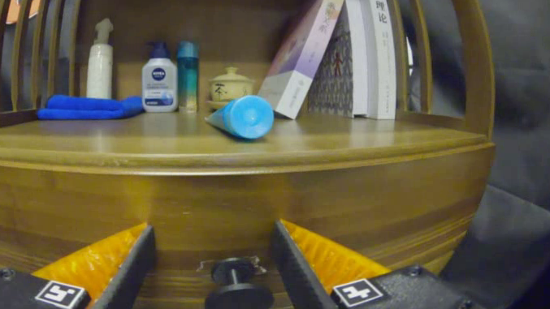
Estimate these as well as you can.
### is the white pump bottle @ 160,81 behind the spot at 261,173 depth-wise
yes

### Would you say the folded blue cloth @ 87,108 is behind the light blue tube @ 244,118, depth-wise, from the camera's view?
yes

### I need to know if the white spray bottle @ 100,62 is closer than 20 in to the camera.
yes

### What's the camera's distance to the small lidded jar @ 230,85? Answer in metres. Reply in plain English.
From the viewpoint of this photo, the small lidded jar @ 230,85 is 0.392 m away.

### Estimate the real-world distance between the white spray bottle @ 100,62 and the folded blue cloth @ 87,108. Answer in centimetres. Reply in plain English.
A straight line from the white spray bottle @ 100,62 to the folded blue cloth @ 87,108 would be 13.7 cm long.

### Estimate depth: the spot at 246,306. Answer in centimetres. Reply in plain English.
From the lens, the spot at 246,306 is about 11.6 cm away.

